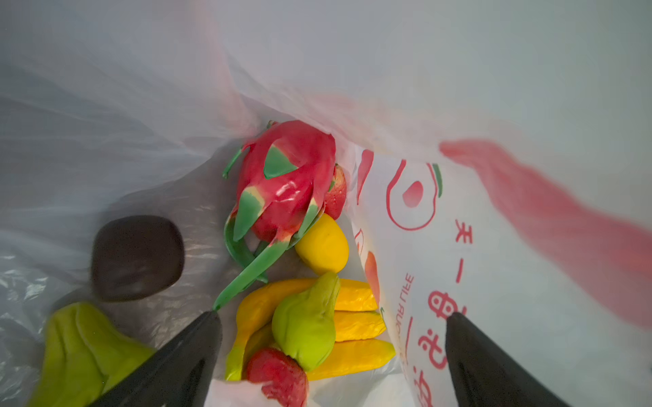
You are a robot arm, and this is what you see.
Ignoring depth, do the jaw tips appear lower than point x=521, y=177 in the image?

yes

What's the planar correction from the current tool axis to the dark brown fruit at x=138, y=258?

left by 5.3 in, then down by 0.9 in

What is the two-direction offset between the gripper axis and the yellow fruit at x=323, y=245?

left by 0.2 in, then down by 3.4 in

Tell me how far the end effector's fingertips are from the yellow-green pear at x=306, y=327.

about 4.8 in

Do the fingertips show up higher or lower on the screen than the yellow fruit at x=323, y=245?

lower

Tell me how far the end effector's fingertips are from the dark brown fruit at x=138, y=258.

about 6.0 in

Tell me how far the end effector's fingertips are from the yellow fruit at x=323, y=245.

about 7.2 in

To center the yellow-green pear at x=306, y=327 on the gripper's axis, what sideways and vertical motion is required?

left by 0.7 in, then down by 3.8 in

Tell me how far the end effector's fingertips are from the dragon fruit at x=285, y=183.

about 5.1 in

